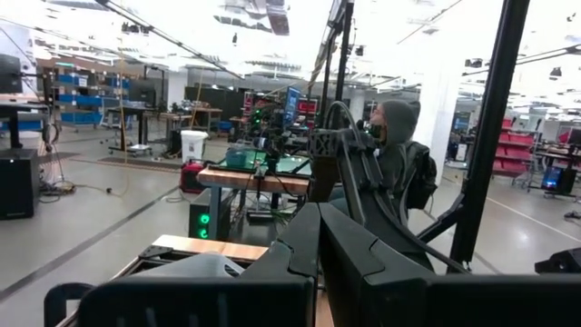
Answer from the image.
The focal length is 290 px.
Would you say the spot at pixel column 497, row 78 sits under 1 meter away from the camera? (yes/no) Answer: Yes
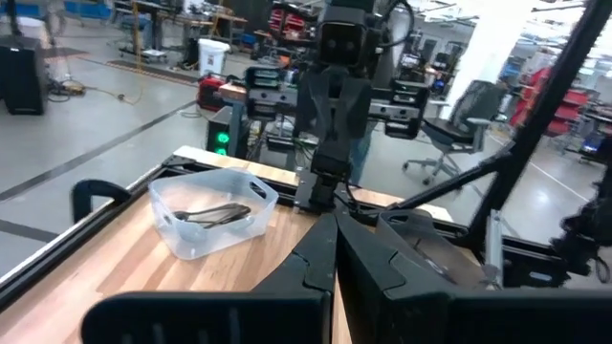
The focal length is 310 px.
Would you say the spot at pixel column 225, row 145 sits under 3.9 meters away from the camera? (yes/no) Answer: Yes
